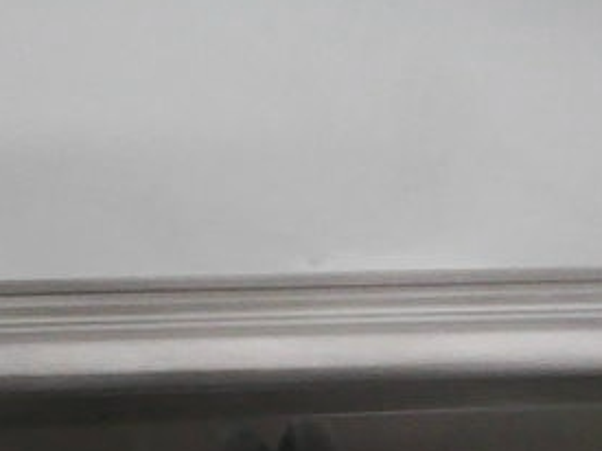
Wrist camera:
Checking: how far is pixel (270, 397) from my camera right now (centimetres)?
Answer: 19.3 centimetres.
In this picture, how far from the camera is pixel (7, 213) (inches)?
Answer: 7.4 inches.
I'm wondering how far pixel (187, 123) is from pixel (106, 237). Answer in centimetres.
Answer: 2.5 centimetres.
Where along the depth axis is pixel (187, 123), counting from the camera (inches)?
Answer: 7.5 inches.
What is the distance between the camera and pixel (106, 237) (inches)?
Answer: 7.4 inches.
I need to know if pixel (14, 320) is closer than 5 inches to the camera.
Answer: No.
